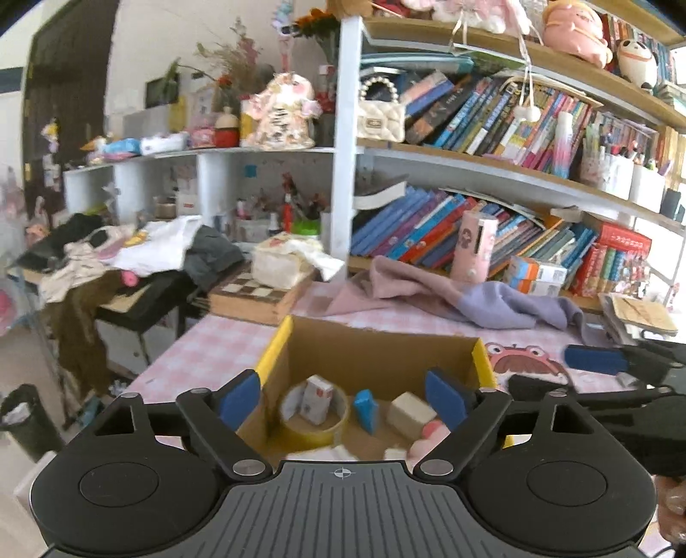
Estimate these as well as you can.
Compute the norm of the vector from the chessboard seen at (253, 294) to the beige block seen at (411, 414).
Approximately 35.6cm.
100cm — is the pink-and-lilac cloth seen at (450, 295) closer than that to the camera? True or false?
True
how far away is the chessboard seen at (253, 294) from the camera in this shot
It's 56.4cm away.
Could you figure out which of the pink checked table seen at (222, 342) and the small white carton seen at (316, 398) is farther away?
That would be the pink checked table.
